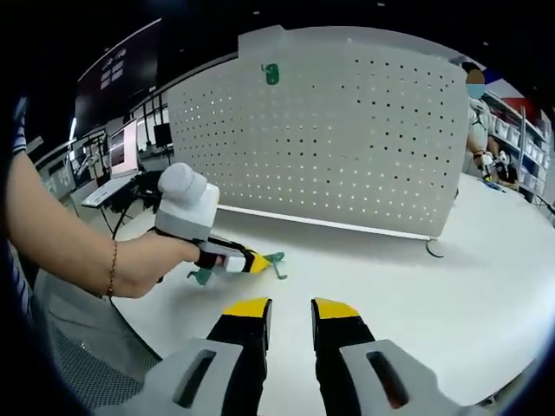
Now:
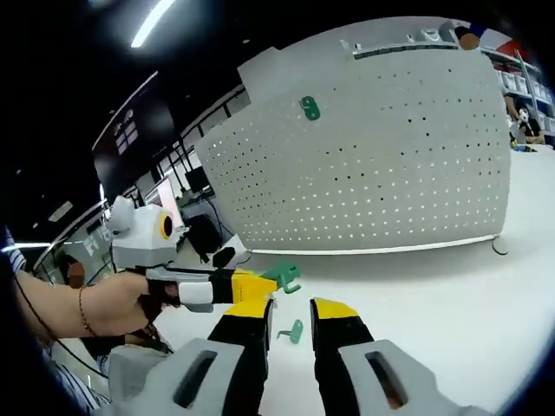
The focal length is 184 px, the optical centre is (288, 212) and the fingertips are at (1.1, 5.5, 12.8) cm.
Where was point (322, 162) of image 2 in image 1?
[279, 135]
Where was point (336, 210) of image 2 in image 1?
[282, 182]
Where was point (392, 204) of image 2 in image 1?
[337, 188]
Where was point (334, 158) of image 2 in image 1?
[289, 132]
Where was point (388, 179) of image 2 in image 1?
[338, 165]
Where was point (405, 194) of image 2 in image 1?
[351, 182]
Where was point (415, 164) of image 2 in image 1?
[368, 157]
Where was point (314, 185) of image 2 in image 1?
[268, 154]
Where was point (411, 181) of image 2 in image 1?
[360, 172]
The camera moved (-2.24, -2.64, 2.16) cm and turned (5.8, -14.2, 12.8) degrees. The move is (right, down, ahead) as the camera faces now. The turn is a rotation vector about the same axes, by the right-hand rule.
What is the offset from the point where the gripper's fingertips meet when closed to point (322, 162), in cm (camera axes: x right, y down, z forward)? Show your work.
In image 1: (279, 135)
Lens distortion: too large to triangulate
Depth ≈ 31.7 cm
Right of the camera ≈ 6.0 cm
Down from the camera ≈ -9.1 cm
From the fingertips = (right, down, depth) - fingertips = (6.0, -9.1, 31.7) - (1.1, 5.5, 12.8) = (4.9, -14.6, 18.9) cm
Between the fingers? no
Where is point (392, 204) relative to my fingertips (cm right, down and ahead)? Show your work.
In image 1: (337, 188)
Lens distortion: large, but it mostly cancels out here
Corrected for the turn = (337, 188) rotated by (-5.8, 14.2, -12.8) degrees = (384, 189)
Parallax in y = 189 - 204 = -15 px
Pixels from centre = 189 - 212 = -23 px
Depth = (focal length · move down - pixels from centre · move ahead) / parallax = (184 · (-2.64) - (-23) · 2.16) / (-15) = (-485.76 - (-49.68)) / (-15) = -436.08 / (-15) = 29.1 cm
Right of the camera ≈ 18.5 cm
Down from the camera ≈ -1.6 cm
From the fingertips = (right, down, depth) - fingertips = (18.5, -1.6, 29.1) - (1.1, 5.5, 12.8) = (17.4, -7.1, 16.3) cm
Between the fingers? no
